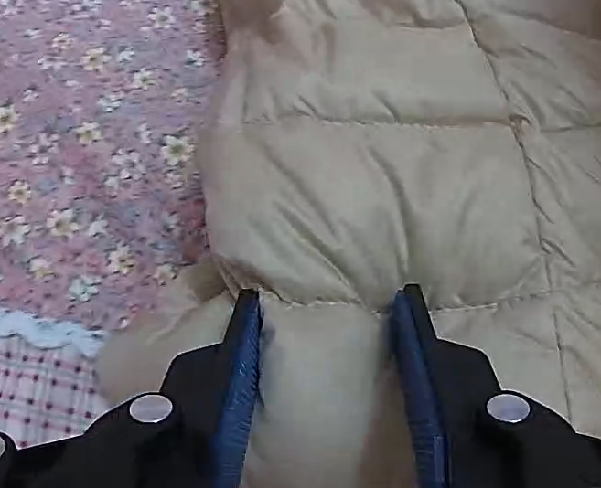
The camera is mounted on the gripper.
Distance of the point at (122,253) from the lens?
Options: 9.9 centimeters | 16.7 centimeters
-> 16.7 centimeters
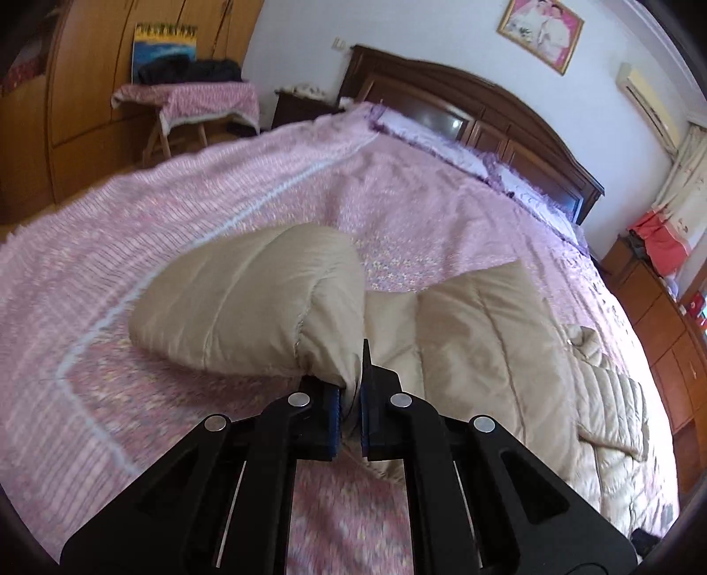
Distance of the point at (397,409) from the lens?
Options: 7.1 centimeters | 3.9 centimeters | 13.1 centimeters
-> 7.1 centimeters
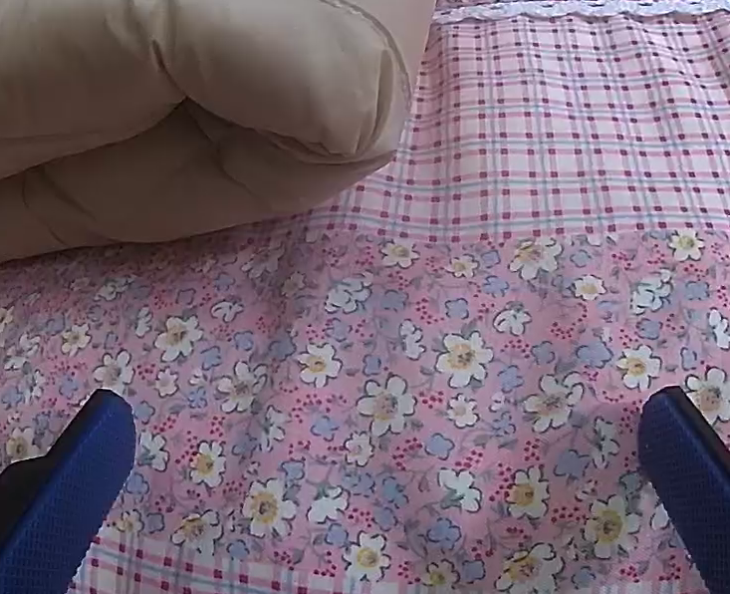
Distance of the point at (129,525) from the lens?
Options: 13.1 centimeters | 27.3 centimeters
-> 13.1 centimeters
